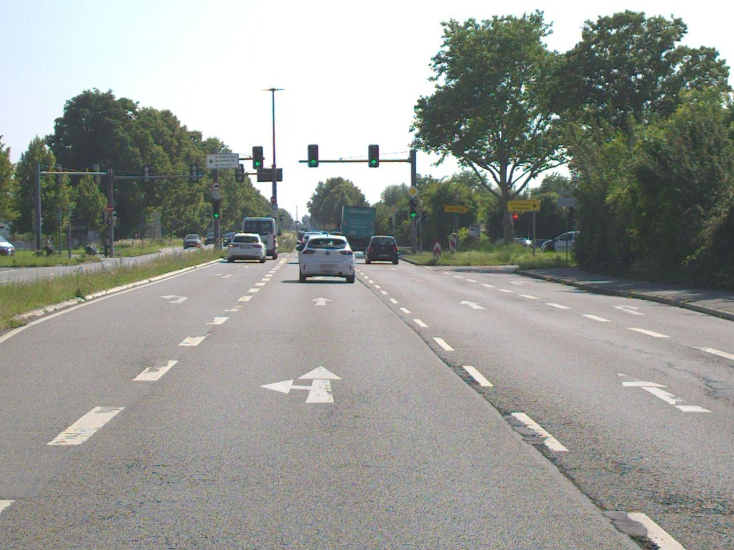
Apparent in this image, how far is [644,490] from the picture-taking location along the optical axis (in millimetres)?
12300

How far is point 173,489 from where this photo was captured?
12.3m

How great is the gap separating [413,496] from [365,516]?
0.90 meters

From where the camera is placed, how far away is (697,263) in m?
57.3

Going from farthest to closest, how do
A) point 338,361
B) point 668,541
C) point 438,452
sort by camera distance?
point 338,361 > point 438,452 > point 668,541

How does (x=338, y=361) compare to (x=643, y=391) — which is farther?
(x=338, y=361)

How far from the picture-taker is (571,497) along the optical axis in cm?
1189

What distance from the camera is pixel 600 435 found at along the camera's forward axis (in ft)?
50.7

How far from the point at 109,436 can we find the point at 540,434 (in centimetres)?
330

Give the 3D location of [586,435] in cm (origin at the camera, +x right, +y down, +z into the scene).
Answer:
(171, 124, 1546)

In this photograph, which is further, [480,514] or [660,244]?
[660,244]

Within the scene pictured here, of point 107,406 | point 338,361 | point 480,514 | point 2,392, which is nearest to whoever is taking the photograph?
point 480,514

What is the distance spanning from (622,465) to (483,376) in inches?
300

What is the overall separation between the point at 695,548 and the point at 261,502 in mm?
2742

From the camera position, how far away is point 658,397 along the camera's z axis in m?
18.9

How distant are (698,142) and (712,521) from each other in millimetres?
50525

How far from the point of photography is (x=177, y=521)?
10.9 m

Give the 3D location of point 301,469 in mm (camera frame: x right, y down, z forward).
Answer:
(-433, 1274, 13131)

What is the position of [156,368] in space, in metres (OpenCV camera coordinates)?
(-2.29, 1.01, 21.59)

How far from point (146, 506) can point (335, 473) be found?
1.83 metres

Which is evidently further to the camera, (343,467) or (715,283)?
(715,283)

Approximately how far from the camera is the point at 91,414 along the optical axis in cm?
1673

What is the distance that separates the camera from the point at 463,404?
17.8 m
